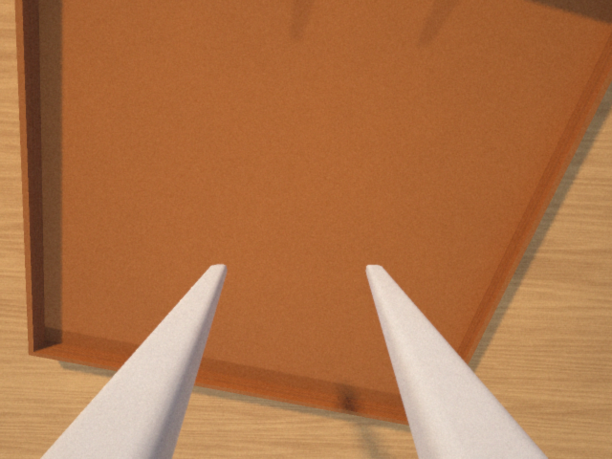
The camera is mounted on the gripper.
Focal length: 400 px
- please estimate depth for the point at (107, 273)
(in centimeters)
- 25.4cm
- How far does the camera sit from the point at (382, 17)? (in centimeters)
- 19.7cm
- Tell me the distance from the viewpoint to the point at (235, 334). (in centimeters)
- 27.2cm
